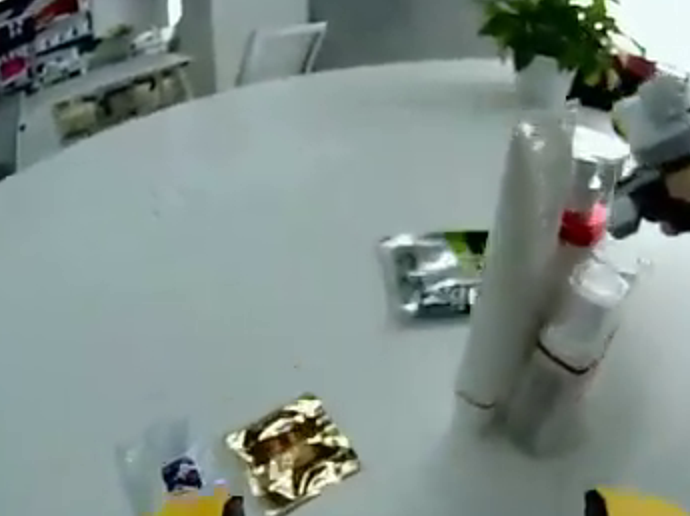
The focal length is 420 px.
Q: Less than 40 centimetres from the camera: is that where the crumpled gold sachet near (293, 455) is? (Y/N)
A: Y
Q: Tell me how far into the scene the tall white tube near (513, 265) sits, measured from the camera.
A: approximately 15.5 centimetres
Q: Depth to the point at (475, 217), please.
A: approximately 43.5 centimetres
Q: I'm wondering how far the potted plant near (553, 29) is from the white worktop near (119, 285).
A: approximately 92.3 centimetres
Q: Can you tell how far the red-capped bottle near (585, 225) is from the camera?
A: approximately 18.0 centimetres
Q: nearer the camera? the white worktop near (119, 285) or the potted plant near (553, 29)
A: the white worktop
Q: How far off is the point at (677, 61) from whoever took this picture?
A: approximately 150.2 centimetres
Q: Which one is closer to the lens, the shorter pale bottle near (567, 353) or the point at (119, 101), in this image?
A: the shorter pale bottle near (567, 353)
